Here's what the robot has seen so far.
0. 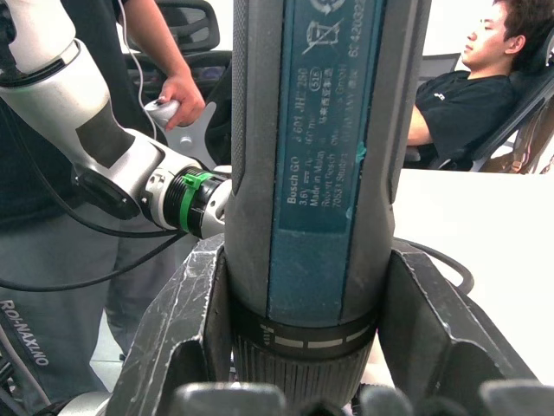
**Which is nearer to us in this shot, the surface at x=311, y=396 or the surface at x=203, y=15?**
The surface at x=311, y=396.

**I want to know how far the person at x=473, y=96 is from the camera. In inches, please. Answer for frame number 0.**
Approximately 40.5 in.

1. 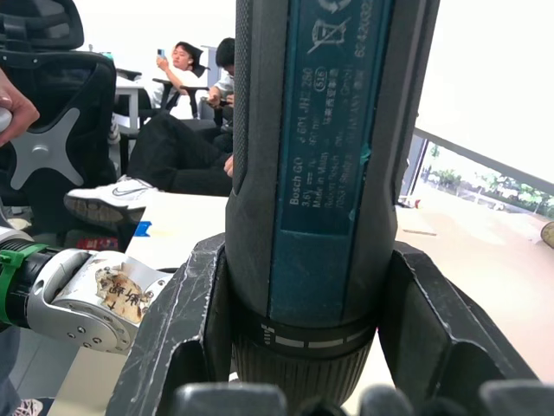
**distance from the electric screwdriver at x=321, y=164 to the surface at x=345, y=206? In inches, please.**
Approximately 0.3 in.

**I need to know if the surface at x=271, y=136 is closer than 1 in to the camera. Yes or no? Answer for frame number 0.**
No.

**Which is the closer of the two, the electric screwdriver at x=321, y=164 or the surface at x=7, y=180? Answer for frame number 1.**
The electric screwdriver at x=321, y=164.

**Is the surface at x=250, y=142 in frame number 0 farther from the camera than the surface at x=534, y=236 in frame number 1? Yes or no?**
No.

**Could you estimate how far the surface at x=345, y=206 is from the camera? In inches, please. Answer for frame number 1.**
Approximately 2.4 in.

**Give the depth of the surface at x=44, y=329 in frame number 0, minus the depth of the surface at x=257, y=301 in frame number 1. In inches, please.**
17.8 in.

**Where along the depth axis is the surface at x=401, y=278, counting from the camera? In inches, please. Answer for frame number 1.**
Approximately 2.8 in.

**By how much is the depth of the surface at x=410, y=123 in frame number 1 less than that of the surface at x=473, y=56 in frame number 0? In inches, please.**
40.0 in.

